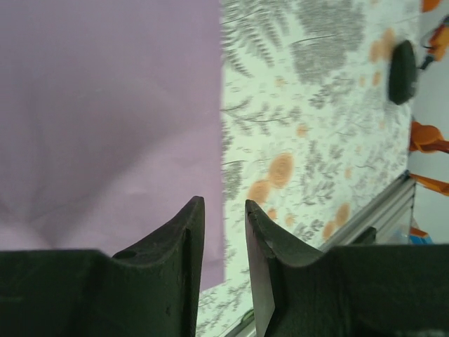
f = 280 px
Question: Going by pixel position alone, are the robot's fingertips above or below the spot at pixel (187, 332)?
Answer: Above

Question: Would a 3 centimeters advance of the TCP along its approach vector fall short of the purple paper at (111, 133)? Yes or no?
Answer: Yes

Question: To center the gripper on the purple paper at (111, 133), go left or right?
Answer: Left

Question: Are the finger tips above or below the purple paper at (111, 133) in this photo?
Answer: Below

